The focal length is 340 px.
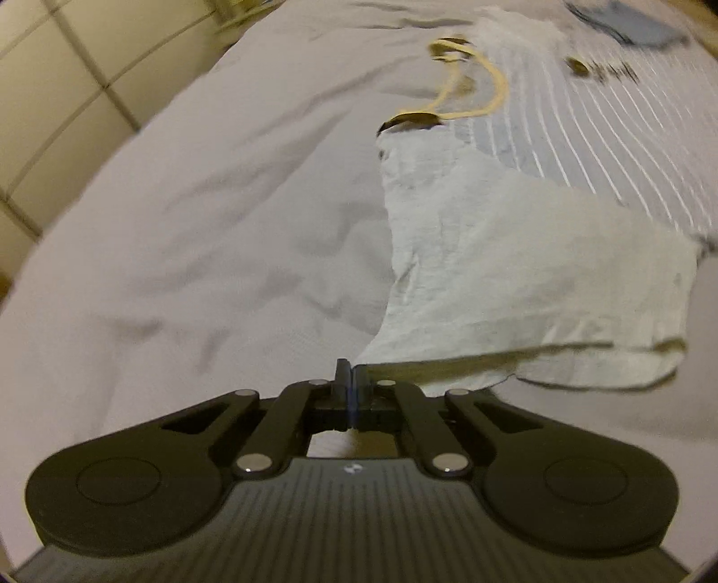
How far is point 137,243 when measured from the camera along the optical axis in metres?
0.31

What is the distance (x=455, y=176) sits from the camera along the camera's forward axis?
0.24 m

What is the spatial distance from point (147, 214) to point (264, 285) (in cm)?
23.6

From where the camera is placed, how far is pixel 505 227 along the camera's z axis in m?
0.20

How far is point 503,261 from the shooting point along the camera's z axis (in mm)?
183

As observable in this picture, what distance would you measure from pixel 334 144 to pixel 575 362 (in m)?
0.29

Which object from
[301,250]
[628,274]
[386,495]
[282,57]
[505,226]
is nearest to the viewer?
[386,495]

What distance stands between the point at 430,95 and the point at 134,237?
1.238 ft

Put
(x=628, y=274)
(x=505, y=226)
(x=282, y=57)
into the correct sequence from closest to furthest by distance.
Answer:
(x=628, y=274)
(x=505, y=226)
(x=282, y=57)

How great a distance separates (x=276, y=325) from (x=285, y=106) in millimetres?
340

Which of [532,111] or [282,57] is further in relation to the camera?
[282,57]

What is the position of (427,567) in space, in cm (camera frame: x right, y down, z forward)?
(1.0, 3.7, 3.5)

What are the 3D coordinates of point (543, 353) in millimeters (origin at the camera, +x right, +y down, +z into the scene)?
(93, 26, 149)

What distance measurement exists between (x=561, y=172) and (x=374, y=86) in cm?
28.0

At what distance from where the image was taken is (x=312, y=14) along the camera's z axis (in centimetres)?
62.2

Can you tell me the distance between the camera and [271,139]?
358 mm

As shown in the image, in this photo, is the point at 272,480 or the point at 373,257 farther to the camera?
the point at 373,257

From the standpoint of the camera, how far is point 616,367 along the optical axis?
126mm

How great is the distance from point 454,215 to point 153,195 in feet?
1.26

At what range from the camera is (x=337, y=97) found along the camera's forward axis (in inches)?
14.99

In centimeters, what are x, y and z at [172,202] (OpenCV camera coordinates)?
(-21.5, -11.6, 33.9)

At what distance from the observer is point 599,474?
5.0 centimetres

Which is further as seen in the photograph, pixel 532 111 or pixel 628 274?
pixel 532 111
